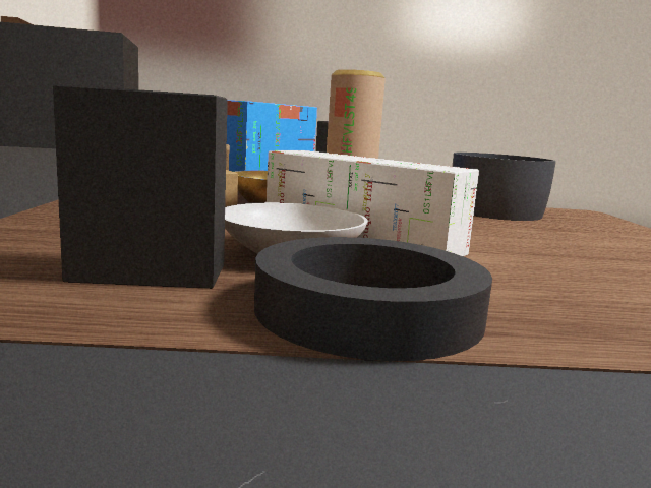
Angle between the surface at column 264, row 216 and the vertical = 39°
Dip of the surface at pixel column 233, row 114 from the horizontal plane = 90°
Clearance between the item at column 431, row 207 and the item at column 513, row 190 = 17 cm
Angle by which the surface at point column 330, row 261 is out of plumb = 0°
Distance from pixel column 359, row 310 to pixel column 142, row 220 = 13 cm
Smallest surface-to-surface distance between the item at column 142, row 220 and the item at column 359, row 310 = 3 cm
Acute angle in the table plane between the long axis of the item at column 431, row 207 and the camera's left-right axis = 35°
